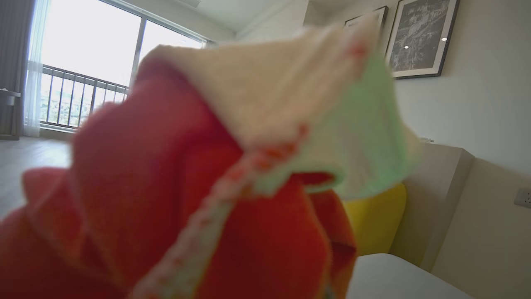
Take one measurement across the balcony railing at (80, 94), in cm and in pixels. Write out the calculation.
Actual span ≈ 71.8 cm
Opposite edges: (72, 128), (86, 75)
Apparent span = sqrt((86 - 72)^2 + (128 - 75)^2) = 55 px
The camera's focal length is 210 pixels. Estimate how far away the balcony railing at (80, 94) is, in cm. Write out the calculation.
Depth = focal length * actual span / apparent span = 210 * 71.8 / 55 = 274.1 cm
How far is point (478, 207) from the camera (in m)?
0.932
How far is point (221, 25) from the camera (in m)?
3.253
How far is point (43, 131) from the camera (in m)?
2.431
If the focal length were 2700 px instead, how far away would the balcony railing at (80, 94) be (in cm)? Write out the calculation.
Depth = focal length * actual span / apparent span = 2700 * 71.8 / 55 = 3524.7 cm
